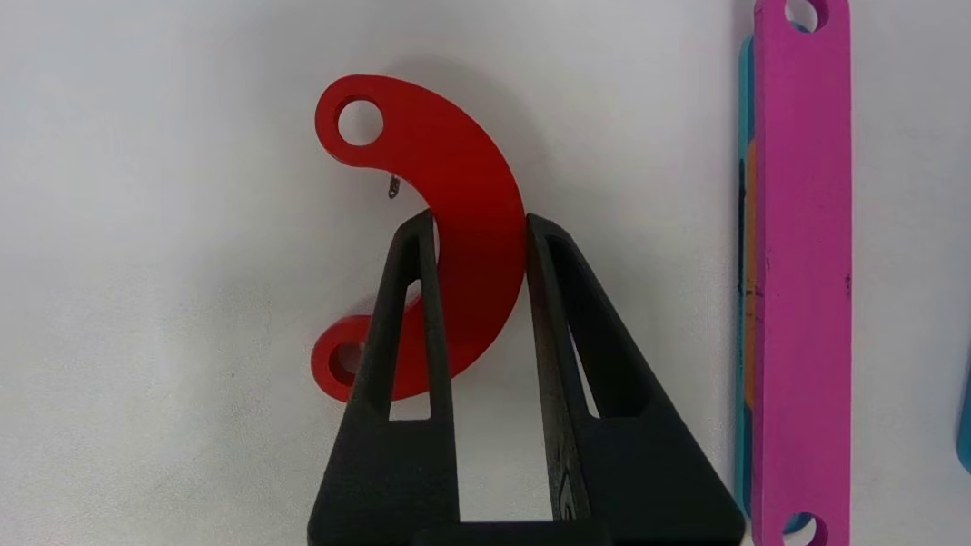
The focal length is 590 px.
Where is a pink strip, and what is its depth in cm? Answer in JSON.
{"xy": [803, 60], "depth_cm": 12.6}
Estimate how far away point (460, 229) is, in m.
0.12
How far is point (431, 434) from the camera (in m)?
0.08
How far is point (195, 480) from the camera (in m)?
0.13
